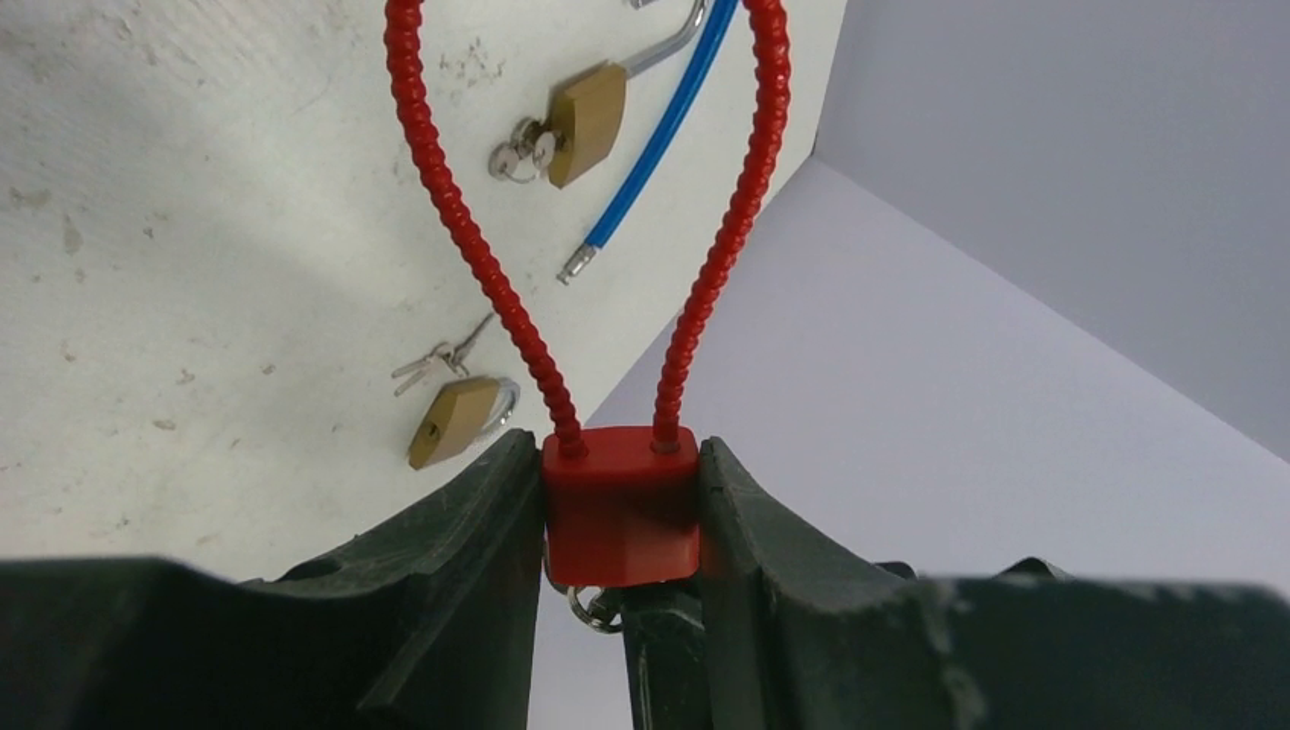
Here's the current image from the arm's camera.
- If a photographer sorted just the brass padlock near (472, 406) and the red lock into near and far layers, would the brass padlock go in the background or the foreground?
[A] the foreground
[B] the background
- B
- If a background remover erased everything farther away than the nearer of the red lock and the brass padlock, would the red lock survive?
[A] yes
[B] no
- A
